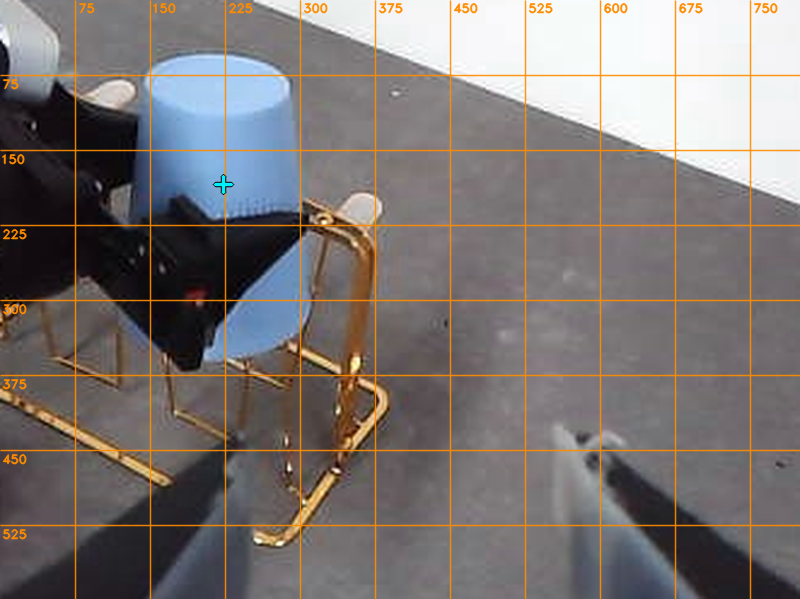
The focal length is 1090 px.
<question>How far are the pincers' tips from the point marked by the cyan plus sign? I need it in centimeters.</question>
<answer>Something like 24.9cm.</answer>
